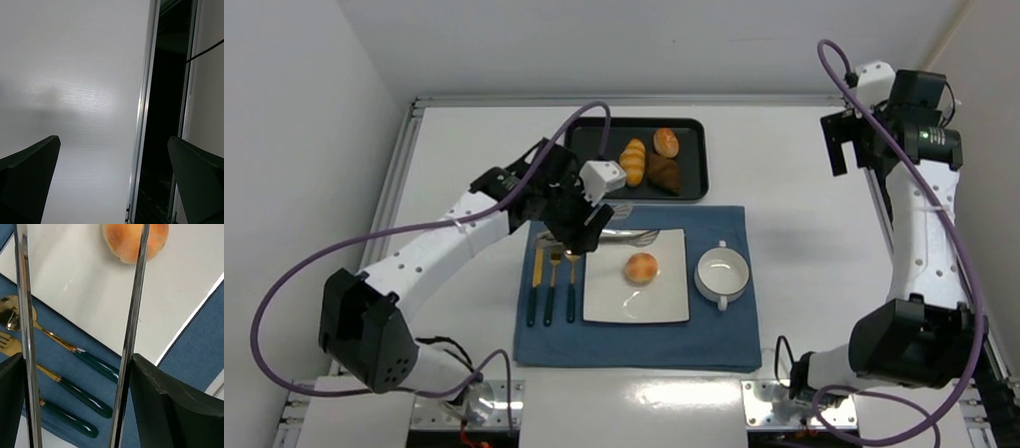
- Determine whether the plate at pixel <72, 279> is positioned farther from the camera than the bread at pixel <135, 226>.
- yes
- the depth at the spot at pixel <160, 270>?
- 29.0 cm
- how far past the spot at pixel <173, 427> is the spot at pixel <68, 438>, depth-wise
- 26.5 cm
- What distance separates the spot at pixel <67, 399> from the camera?
- 32.6 cm
- Looking at this photo, is the spot at pixel <221, 265> or the spot at pixel <118, 254> farther from where the picture was taken?
- the spot at pixel <221, 265>
